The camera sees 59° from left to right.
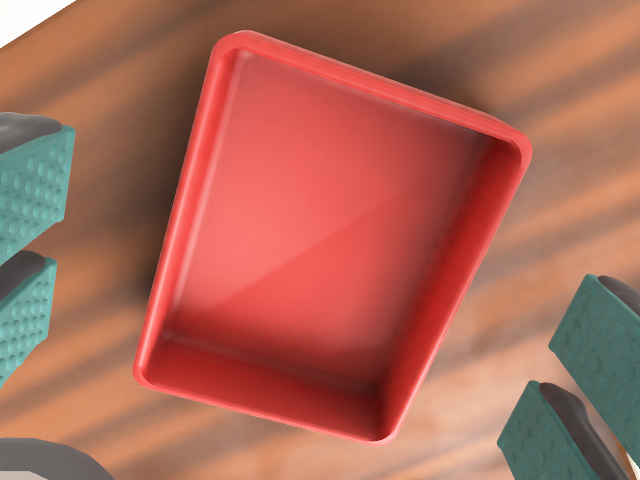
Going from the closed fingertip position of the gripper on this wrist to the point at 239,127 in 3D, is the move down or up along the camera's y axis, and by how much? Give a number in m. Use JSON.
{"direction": "up", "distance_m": 0.045}

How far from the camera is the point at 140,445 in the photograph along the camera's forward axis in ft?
0.645

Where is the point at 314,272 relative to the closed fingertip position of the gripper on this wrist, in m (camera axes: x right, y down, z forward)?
(0.000, -0.005, 0.041)

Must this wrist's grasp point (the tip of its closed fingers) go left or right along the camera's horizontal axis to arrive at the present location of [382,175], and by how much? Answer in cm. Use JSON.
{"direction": "right", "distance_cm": 1.9}

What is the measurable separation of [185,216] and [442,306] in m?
0.072

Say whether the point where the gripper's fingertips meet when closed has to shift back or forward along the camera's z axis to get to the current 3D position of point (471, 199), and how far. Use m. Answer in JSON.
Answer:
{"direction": "forward", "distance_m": 0.027}

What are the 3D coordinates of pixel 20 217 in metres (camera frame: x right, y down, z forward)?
(-0.052, -0.004, 0.099)

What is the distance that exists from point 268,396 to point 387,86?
3.74 inches

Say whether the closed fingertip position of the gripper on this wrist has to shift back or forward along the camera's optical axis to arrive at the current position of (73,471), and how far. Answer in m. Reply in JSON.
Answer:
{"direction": "back", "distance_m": 0.089}

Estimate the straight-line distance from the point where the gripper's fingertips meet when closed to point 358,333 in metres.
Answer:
0.053

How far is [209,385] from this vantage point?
162 millimetres

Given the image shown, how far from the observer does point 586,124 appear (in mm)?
156

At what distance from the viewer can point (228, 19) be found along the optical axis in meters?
0.144

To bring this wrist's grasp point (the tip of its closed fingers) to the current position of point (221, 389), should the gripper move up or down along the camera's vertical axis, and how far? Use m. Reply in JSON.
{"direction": "down", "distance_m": 0.029}

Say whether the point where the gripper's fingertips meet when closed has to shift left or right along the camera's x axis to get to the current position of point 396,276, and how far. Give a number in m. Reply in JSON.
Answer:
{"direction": "right", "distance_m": 0.025}

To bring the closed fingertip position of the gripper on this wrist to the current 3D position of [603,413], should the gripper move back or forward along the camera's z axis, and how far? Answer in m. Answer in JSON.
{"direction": "back", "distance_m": 0.020}

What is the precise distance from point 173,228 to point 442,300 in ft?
0.241

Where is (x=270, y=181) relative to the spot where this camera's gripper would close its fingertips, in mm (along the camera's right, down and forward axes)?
(-12, -31, 30)

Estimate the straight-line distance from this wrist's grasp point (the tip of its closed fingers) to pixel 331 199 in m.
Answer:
0.041

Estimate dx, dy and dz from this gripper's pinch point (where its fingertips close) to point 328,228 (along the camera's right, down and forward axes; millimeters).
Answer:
(4, -18, 35)
